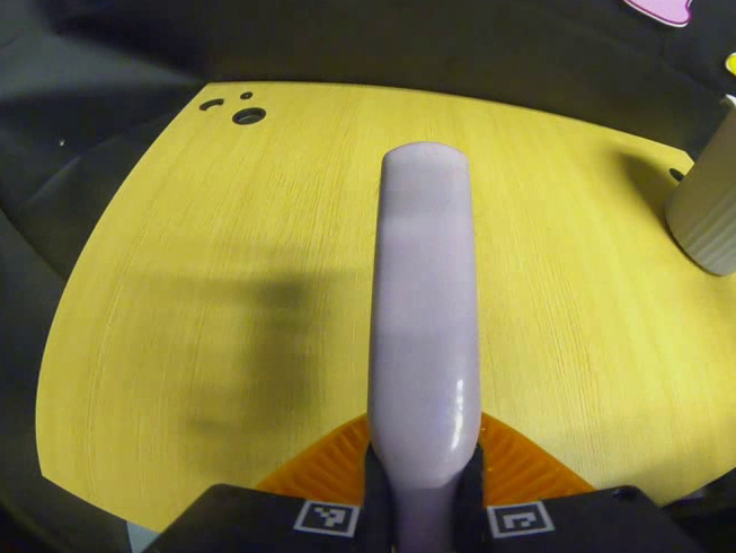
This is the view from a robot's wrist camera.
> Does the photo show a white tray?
no
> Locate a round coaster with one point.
not in view
